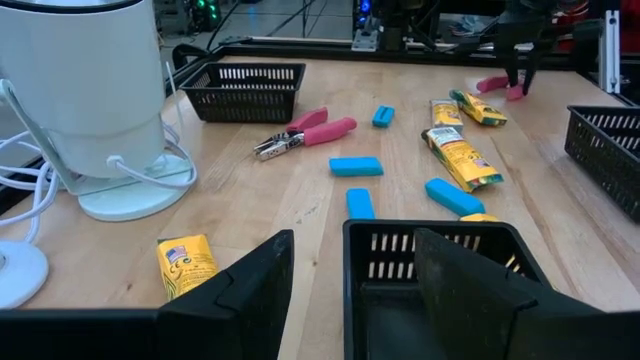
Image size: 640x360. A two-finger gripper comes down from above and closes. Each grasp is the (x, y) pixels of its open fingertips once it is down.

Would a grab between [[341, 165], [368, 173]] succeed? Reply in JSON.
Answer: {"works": false, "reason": "too_narrow"}

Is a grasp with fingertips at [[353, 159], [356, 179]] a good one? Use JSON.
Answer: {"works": true}

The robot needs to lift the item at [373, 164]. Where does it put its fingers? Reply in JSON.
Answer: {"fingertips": [[336, 153], [375, 186]]}

